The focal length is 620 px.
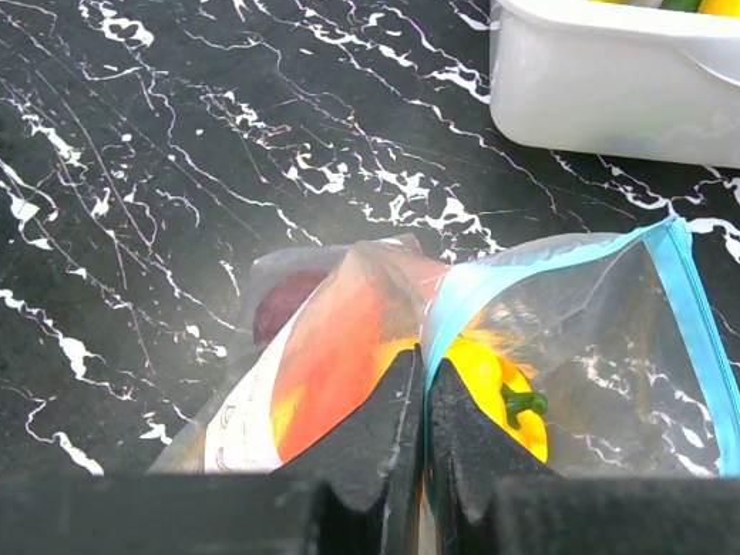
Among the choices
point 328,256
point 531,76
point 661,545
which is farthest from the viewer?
point 328,256

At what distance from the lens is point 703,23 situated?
290 millimetres

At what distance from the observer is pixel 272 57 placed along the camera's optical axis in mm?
467

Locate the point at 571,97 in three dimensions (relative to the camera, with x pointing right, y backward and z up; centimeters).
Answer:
(12.0, -35.6, 10.7)

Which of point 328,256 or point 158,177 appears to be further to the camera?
point 158,177

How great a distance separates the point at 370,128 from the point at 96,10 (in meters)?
0.23

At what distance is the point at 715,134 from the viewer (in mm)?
371

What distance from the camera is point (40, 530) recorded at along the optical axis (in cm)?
3.4

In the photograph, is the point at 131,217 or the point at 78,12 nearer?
the point at 131,217

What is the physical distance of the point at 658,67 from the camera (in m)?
0.32

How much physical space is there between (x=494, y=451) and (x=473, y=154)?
0.37 metres

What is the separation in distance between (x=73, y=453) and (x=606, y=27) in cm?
35.9

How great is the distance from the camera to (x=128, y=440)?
35.5 centimetres

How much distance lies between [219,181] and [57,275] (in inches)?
4.50

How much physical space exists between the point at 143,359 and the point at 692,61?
0.35 meters

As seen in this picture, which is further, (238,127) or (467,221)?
(238,127)

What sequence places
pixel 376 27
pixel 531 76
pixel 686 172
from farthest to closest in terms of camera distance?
pixel 376 27
pixel 686 172
pixel 531 76

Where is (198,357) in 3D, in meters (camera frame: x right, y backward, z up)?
(-0.100, -0.373, -0.048)

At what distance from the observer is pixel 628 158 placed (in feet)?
1.40

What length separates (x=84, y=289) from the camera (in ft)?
1.29

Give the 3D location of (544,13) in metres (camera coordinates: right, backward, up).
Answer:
(0.084, -0.291, 0.127)

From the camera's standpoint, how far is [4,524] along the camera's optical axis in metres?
0.04

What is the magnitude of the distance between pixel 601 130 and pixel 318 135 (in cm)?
19.2
